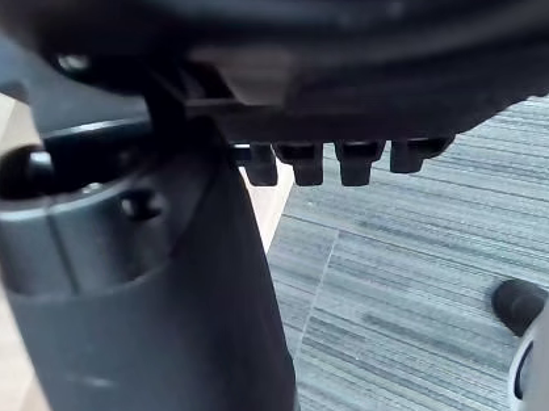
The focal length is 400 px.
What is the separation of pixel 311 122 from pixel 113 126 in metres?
0.03

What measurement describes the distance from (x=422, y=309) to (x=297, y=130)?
1.896ft

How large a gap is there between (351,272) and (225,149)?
0.60 m

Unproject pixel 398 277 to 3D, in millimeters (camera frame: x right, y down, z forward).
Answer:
(197, 114, 609)

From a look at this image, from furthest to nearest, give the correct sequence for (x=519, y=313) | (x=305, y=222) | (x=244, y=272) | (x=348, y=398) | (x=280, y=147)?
1. (x=305, y=222)
2. (x=348, y=398)
3. (x=519, y=313)
4. (x=280, y=147)
5. (x=244, y=272)

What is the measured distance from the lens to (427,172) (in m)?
0.64

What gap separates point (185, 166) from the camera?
5.9cm

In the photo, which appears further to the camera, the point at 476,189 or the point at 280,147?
the point at 476,189

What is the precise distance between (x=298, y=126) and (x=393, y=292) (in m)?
0.58

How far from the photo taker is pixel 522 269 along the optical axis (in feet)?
1.76

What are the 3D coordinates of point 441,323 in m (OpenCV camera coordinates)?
(0.250, 0.176, 0.562)

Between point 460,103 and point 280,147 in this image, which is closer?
point 460,103

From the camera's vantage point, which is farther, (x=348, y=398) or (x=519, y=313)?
(x=348, y=398)

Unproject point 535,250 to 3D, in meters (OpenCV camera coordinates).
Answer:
(0.374, 0.063, 0.535)

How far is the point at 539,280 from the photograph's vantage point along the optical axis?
1.712 feet

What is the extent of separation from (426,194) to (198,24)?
632 millimetres

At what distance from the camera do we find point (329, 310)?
64.4 cm

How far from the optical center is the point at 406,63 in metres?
0.05

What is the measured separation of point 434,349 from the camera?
21.90 inches

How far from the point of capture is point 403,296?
1.963 ft

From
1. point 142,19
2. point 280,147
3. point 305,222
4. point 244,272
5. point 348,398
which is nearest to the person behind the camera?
point 142,19

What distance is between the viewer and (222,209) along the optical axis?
2.56 inches

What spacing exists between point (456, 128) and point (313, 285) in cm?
61.4
